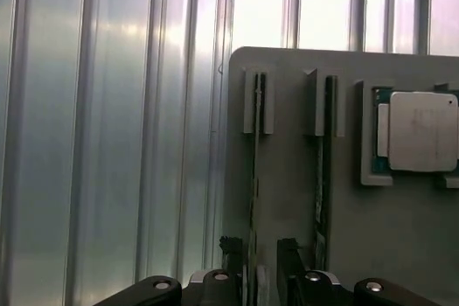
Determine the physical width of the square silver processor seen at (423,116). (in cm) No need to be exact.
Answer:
About 4 centimeters.
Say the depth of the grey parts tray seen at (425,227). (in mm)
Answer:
The grey parts tray seen at (425,227) sits about 195 millimeters away.
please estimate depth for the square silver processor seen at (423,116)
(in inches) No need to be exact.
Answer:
Approximately 7 inches.
